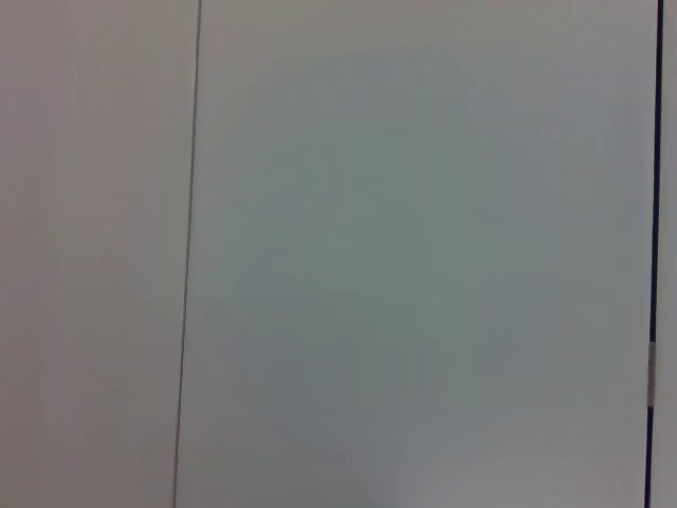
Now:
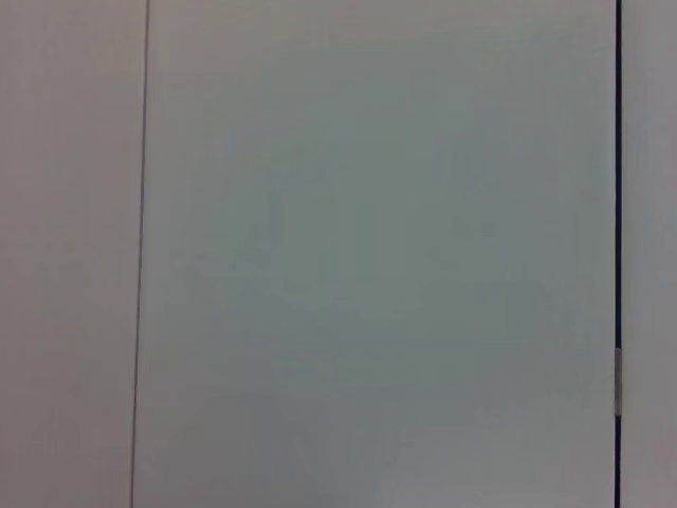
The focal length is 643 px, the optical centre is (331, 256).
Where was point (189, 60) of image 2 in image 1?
[240, 59]
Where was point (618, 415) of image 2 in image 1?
[650, 406]
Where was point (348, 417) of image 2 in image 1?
[386, 402]
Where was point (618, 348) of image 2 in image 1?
[652, 342]
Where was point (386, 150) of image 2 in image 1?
[429, 147]
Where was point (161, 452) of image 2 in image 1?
[206, 431]
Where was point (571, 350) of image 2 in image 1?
[606, 343]
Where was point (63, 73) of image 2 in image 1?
[119, 69]
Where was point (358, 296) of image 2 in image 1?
[398, 287]
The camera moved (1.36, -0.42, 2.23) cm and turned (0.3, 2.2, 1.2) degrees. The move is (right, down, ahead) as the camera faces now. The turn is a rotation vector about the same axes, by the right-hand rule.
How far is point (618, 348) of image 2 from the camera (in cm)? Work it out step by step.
Same point in image 1: (652, 342)
Lens distortion: small
With the camera's turn undone = (652, 342) rotated by (-0.3, -2.2, -1.2) degrees = (624, 337)
Parallax in y = 337 − 348 = -11 px
Pixels from centre = 337 − 256 = 81 px
Depth = (focal length × move down − pixels from centre × move ahead) ÷ parallax = (643 × (-0.42) − 81 × 2.23) ÷ (-11) = (-270.06 − 180.63) ÷ (-11) = -450.69 ÷ (-11) = 41.0 cm
